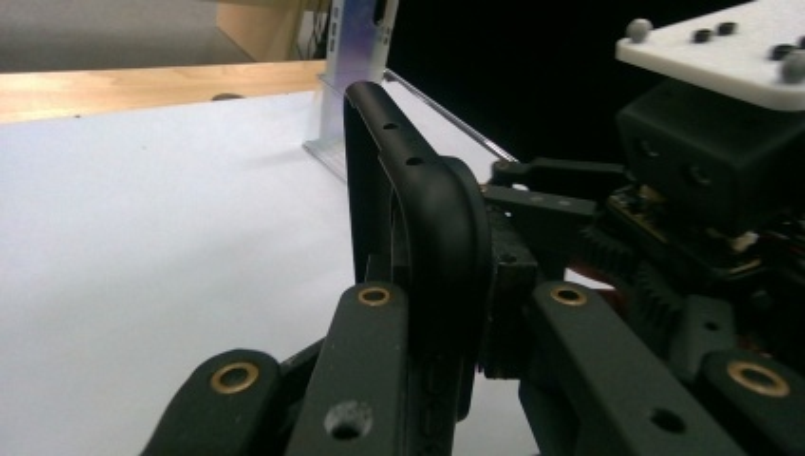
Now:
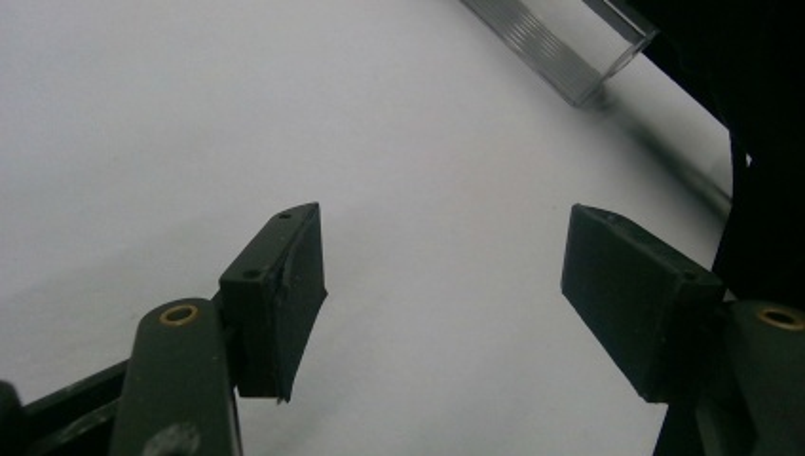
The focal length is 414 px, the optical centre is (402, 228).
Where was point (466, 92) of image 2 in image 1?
hidden
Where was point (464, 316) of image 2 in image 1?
out of view
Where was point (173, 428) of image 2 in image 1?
on the gripper
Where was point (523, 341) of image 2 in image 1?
out of view
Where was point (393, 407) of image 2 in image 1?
out of view
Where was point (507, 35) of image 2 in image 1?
hidden
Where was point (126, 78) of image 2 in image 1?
out of view
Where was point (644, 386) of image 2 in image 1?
on the gripper
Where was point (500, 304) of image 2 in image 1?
out of view
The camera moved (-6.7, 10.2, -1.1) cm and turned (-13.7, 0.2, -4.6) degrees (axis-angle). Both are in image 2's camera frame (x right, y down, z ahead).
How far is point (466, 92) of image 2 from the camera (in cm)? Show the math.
Match in image 1: hidden, so can't triangulate
Depth ≈ 29.3 cm
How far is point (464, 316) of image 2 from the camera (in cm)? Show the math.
Match in image 1: out of view, so can't triangulate
Depth ≈ 19.3 cm
